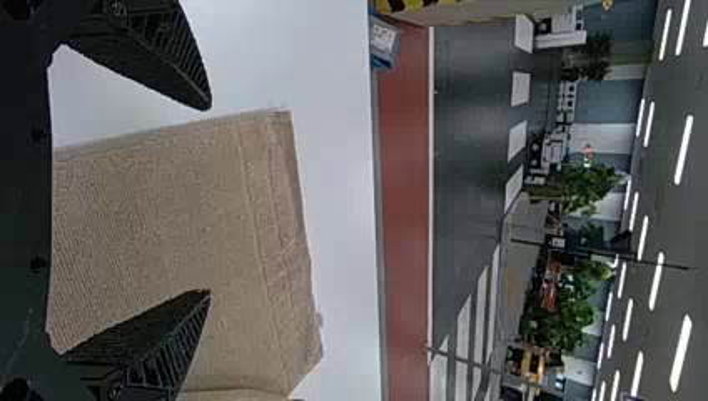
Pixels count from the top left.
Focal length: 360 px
* **which farther the point at column 456, row 25 or the point at column 424, row 55:** The point at column 456, row 25
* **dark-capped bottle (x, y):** Can't see any dark-capped bottle
